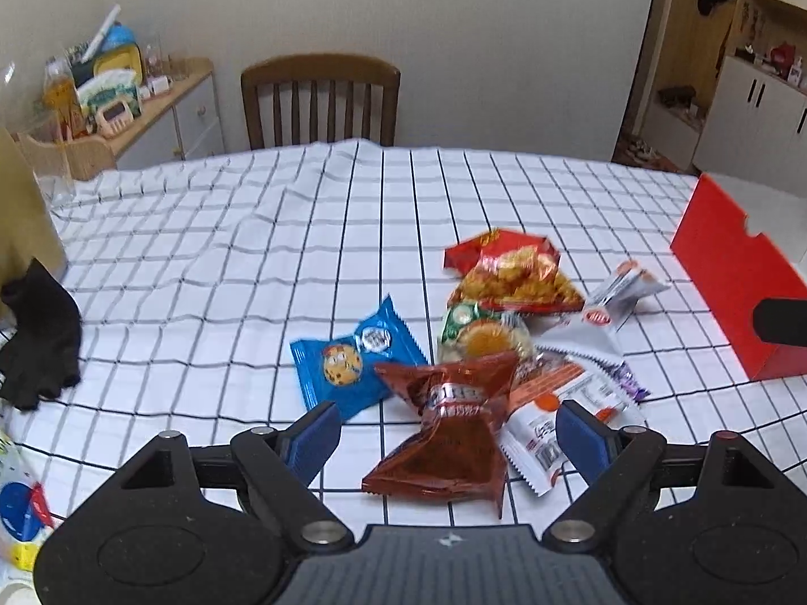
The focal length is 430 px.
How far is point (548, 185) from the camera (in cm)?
53.8
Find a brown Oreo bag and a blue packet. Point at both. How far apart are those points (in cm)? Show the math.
Brown Oreo bag: at (454, 458), depth ≈ 21.1 cm
Blue packet: at (335, 369), depth ≈ 25.7 cm
Offset across the image ≈ 8.4 cm
Depth offset = 25.7 - 21.1 = 4.6 cm
Distance = sqrt(offset across the image^2 + depth offset^2) = sqrt(8.4^2 + 4.6^2) = 9.6 cm
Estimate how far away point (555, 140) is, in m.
1.293
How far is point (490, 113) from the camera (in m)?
1.192
